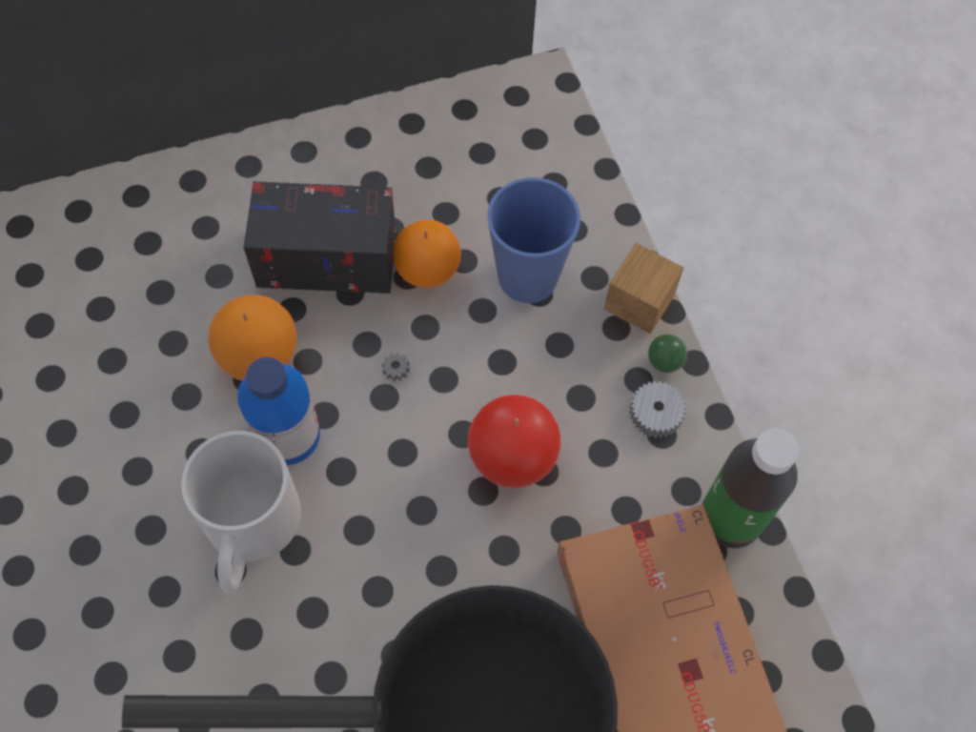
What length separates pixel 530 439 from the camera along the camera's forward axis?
932 mm

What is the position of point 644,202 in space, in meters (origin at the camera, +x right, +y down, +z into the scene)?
(0.278, -0.289, 2.094)

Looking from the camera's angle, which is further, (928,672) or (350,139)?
(928,672)

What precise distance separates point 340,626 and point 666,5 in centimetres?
169.1

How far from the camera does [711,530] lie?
0.942 metres

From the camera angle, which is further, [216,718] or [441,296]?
[441,296]

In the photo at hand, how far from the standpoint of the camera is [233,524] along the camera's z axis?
0.964 m

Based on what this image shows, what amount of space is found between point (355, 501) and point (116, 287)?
0.982 feet

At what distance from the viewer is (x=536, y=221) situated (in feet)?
3.416

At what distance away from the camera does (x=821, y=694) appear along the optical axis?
91.9 cm

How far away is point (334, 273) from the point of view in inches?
40.59

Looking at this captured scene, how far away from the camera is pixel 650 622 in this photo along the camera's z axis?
91.0 centimetres

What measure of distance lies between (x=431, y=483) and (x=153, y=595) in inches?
9.40

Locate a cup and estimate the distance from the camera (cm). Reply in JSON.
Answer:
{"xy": [532, 230], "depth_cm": 105.2}

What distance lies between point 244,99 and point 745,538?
0.700m

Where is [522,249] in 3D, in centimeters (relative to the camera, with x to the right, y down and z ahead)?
(3.2, -10.6, 107.5)

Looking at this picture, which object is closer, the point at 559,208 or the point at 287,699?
the point at 287,699

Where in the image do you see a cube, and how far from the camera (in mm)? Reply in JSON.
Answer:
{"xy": [642, 288], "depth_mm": 1015}

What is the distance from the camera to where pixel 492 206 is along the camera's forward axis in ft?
3.227
